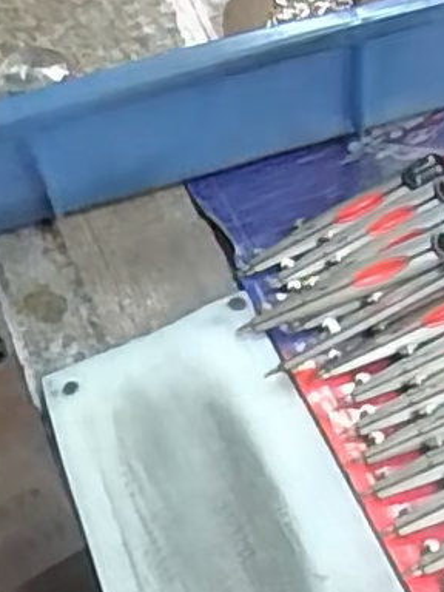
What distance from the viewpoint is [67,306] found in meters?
0.41

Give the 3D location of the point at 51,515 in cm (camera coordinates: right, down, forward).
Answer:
(-13.4, 17.6, 73.6)

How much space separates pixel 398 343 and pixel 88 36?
24.4 centimetres

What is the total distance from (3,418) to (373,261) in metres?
0.30

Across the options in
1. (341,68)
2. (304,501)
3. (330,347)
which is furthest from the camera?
(341,68)

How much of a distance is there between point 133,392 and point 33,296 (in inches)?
3.16

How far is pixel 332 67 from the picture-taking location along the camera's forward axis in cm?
39.9

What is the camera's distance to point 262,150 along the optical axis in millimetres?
434

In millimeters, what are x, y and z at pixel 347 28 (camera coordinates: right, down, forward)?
(54, -115, 382)

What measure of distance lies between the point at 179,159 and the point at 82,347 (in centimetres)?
10.0

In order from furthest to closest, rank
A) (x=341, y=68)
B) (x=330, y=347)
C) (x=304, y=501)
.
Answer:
1. (x=341, y=68)
2. (x=330, y=347)
3. (x=304, y=501)

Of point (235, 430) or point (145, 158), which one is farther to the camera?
point (145, 158)

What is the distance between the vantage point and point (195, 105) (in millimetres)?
394

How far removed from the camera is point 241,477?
33.4cm

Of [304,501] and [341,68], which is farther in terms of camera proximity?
[341,68]

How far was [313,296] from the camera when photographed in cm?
37.7

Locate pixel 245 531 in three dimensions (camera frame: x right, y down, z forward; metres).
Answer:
(0.009, 0.084, 0.322)

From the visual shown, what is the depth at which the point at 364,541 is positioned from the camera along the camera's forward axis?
31.6cm

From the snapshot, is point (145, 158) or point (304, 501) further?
point (145, 158)

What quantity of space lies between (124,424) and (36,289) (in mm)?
95

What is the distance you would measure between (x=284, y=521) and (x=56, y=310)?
14.9cm

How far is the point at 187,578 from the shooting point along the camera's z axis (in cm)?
31.4

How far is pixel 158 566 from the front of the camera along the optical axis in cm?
31.9
